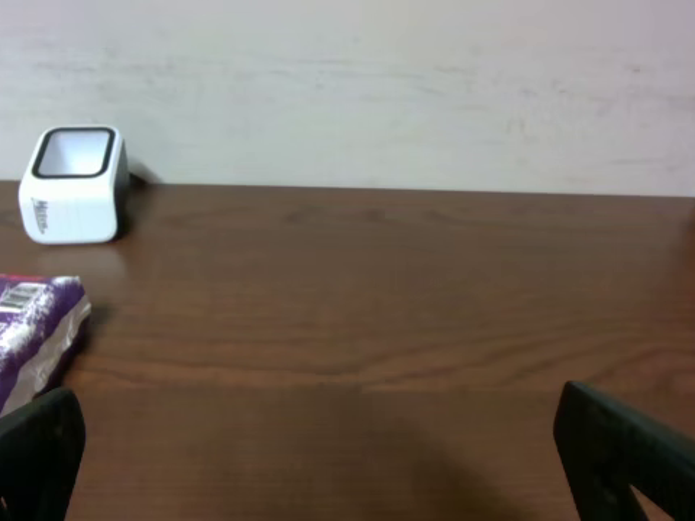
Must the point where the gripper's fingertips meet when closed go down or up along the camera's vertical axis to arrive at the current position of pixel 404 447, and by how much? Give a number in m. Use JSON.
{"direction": "down", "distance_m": 0.077}

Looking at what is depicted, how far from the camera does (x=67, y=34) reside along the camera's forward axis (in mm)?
493

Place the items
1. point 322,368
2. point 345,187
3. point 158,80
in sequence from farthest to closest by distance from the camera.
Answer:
point 345,187 → point 158,80 → point 322,368

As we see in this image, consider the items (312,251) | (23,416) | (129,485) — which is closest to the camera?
(23,416)

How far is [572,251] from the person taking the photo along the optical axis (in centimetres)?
51.0

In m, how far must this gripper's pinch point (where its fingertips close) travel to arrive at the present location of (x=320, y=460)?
0.194

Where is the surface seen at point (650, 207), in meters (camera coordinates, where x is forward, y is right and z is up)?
(0.624, 0.384, 0.067)

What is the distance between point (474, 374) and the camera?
1.123 feet

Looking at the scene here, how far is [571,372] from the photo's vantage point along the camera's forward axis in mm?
351

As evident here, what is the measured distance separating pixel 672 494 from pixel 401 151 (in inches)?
21.93

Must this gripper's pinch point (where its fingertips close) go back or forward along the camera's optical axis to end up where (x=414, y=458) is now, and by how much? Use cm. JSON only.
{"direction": "forward", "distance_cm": 18.3}

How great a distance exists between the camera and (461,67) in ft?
1.816

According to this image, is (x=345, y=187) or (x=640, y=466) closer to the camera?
(x=640, y=466)

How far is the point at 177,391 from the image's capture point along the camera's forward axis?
0.304 m

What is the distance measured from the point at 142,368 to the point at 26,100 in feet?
1.347

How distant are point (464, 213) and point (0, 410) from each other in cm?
48.4

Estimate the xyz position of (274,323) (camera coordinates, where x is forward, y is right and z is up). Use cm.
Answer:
(37.2, -5.9, -5.0)

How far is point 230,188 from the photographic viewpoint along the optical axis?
0.592 m

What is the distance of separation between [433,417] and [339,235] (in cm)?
24.4

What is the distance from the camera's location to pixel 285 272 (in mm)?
435

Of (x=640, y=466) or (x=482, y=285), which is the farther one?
(x=482, y=285)

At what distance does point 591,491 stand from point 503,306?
33.9cm

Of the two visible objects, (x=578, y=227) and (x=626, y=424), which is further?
(x=578, y=227)

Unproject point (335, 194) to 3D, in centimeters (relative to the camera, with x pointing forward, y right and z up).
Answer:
(59.3, -1.6, 8.3)

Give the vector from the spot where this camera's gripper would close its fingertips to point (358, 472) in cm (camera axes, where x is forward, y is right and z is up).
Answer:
(17.2, 1.3, -8.6)

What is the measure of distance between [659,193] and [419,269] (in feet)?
1.370

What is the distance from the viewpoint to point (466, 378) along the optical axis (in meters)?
0.337
